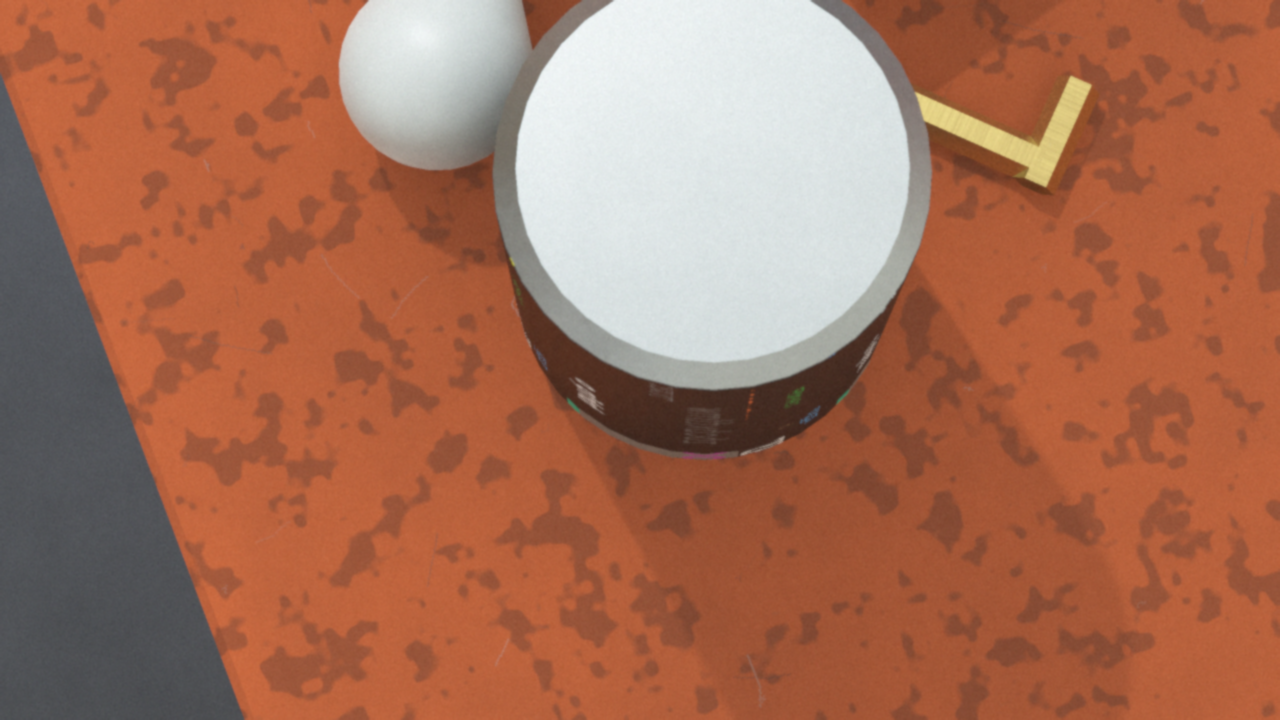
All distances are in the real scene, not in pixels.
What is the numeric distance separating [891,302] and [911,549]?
10.2 centimetres

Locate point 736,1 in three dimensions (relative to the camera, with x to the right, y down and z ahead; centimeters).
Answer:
(1.6, -6.0, 60.9)

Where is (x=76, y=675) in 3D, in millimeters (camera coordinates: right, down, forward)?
(-242, 136, 1555)

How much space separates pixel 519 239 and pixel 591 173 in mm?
16

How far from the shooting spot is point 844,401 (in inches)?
27.98

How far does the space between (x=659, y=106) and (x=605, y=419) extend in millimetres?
94

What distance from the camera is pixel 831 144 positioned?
1.988 feet

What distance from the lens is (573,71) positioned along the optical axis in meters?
0.61

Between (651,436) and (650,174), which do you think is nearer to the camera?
(650,174)

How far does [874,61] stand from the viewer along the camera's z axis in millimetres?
608

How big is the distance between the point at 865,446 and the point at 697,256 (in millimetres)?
117

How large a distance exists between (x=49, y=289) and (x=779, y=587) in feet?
3.02

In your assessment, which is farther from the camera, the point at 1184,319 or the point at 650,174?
the point at 1184,319

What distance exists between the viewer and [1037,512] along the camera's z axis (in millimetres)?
708

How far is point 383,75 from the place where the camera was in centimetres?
68.5

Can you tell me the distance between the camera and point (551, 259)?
60.3 centimetres

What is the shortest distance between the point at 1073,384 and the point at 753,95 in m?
0.13

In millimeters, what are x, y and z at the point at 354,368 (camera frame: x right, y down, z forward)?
(-56, 2, 712)

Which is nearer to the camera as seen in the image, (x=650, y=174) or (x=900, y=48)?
(x=650, y=174)

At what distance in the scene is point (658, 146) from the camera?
1.988ft

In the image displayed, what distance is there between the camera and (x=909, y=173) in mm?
605
